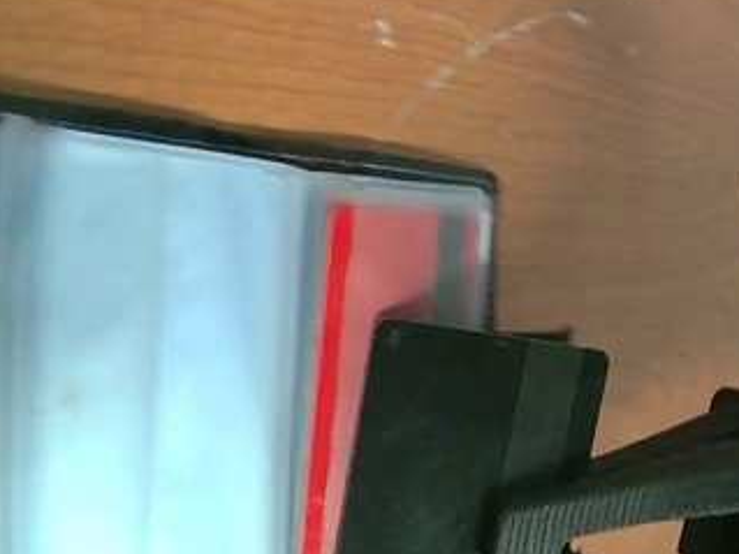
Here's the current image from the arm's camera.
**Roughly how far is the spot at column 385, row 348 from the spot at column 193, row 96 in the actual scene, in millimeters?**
66mm.

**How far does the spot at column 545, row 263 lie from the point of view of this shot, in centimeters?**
26.7cm.

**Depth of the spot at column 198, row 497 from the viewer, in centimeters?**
15.2cm.

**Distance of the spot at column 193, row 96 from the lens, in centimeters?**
16.3cm.

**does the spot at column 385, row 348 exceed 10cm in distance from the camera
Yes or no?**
Yes.

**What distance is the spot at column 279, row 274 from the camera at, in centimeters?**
16.5cm.

